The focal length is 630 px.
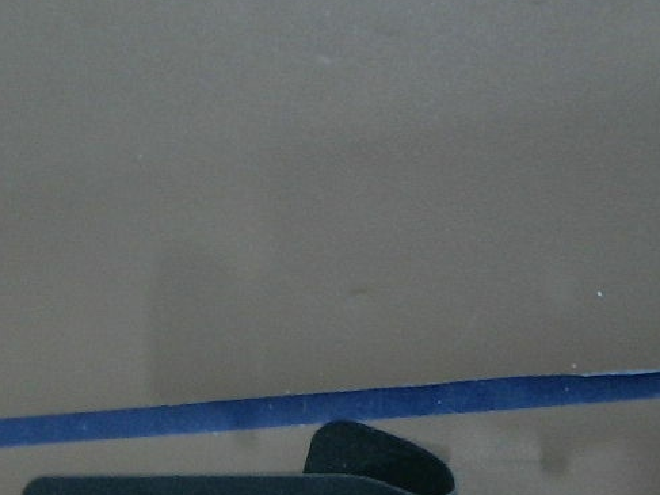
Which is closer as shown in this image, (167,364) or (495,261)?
(495,261)

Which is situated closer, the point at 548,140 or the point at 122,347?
the point at 548,140

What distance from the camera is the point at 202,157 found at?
0.20 meters

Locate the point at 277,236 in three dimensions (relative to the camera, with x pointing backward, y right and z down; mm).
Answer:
(-201, -17, -4)

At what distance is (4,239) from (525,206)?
0.17 metres

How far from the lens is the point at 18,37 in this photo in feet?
0.69

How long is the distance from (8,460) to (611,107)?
0.756ft

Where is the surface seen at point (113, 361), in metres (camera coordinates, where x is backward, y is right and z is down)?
(-0.214, -0.073, 0.038)

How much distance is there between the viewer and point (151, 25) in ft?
0.66

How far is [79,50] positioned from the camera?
0.675ft

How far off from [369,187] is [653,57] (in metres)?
0.09

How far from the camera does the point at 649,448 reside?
0.616 ft

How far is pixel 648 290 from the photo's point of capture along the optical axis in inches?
7.21

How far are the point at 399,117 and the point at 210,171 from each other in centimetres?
6.3

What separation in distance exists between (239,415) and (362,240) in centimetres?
7.1

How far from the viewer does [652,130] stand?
0.587ft

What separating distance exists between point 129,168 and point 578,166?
5.57 inches

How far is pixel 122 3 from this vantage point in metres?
0.20

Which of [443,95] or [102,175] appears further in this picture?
[102,175]

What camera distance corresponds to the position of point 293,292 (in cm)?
20.2

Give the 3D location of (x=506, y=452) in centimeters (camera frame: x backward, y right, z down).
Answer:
(-19.5, 5.4, 6.3)
